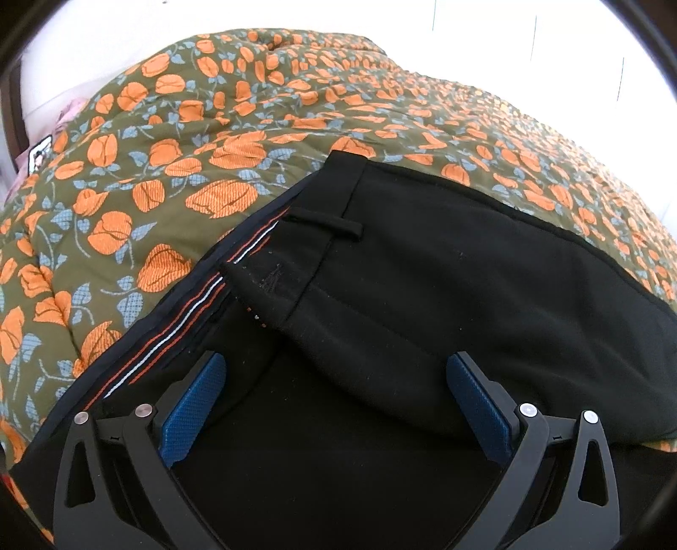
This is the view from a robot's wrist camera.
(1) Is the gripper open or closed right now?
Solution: It's open.
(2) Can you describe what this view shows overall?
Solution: A black piece of fabric, which looks like a garment, lies on a floral cloth with a pale wall behind it. Two dark gripper fingers with blue pads reach in from the bottom of the view.
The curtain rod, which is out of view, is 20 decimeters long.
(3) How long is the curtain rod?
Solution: The curtain rod is 20 decimeters long.
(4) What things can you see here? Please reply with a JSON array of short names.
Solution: ["black garment", "floral cloth", "gripper fingers with blue pads", "pale wall"]
(5) Is it point (460, 133) or point (308, 422) that's closer to the camera? Reply in plain English.
Solution: Closer: point (308, 422)
(6) Does point (414, 195) appear closer to the camera than the orange-flowered bedspread near (177, 139) in this picture? Write 1 for yes and 0 for no.
Solution: 1
